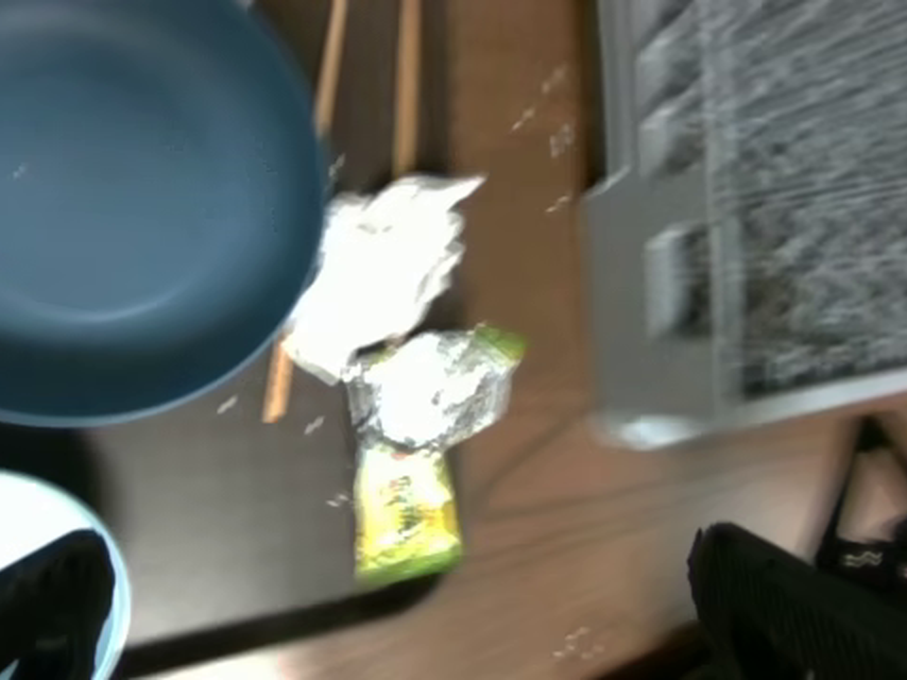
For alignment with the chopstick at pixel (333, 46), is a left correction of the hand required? Yes.
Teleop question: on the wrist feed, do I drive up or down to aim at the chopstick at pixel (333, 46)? Up.
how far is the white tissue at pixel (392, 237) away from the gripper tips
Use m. 0.245 m.
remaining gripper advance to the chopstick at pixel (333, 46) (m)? 0.293 m.
